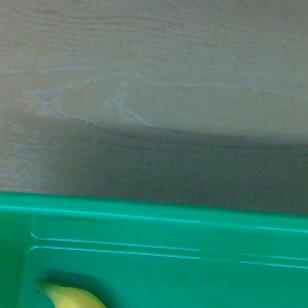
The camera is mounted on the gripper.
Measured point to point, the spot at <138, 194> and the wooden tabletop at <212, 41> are 14 cm apart.
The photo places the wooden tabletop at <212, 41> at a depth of 52 cm.
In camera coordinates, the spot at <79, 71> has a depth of 53 cm.
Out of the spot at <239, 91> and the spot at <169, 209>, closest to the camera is the spot at <169, 209>.
